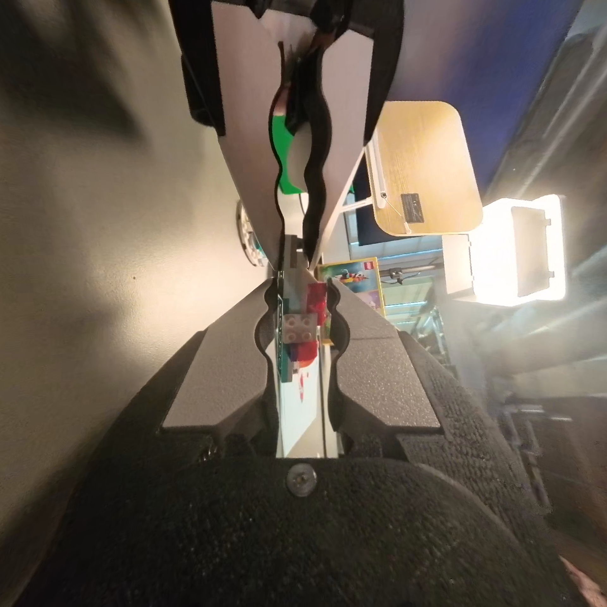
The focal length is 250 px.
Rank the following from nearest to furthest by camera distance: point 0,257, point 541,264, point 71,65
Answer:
point 0,257 → point 71,65 → point 541,264

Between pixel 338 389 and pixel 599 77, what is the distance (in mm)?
3292

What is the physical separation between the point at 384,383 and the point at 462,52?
1743mm

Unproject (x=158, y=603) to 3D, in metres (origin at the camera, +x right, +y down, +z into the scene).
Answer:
(-0.021, 0.043, 0.037)

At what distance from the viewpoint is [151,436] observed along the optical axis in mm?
62

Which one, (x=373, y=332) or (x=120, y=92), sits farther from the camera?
(x=120, y=92)

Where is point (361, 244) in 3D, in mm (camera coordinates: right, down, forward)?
(527, -530, 2302)

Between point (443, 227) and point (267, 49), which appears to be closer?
point (267, 49)

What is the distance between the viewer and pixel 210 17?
0.09m

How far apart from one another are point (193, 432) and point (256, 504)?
2.5 centimetres

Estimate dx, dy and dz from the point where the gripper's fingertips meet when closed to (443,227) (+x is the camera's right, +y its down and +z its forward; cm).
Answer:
(29.5, -14.6, 38.4)

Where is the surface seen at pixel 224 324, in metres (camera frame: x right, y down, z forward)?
(-0.030, 0.008, 0.098)

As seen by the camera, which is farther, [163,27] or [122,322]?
[163,27]

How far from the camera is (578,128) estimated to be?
7.279 feet

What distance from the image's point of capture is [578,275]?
2.23 m

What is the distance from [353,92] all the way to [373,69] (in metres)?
0.01

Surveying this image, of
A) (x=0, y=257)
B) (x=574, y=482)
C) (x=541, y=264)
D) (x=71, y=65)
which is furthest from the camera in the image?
(x=574, y=482)

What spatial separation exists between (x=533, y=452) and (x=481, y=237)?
480.6 centimetres

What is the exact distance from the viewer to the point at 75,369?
0.08 metres

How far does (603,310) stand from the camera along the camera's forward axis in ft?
7.13

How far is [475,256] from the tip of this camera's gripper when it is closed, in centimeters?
77.3

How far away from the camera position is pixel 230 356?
3.30 inches

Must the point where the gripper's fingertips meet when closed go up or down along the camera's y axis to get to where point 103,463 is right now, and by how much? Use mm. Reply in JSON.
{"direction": "down", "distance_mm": 49}

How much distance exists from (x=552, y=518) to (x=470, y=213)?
537.6 cm

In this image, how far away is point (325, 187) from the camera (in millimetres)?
120

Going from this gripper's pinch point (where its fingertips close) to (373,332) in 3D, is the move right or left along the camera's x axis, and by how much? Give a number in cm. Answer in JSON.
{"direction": "right", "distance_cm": 2.6}

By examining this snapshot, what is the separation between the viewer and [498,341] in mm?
3802
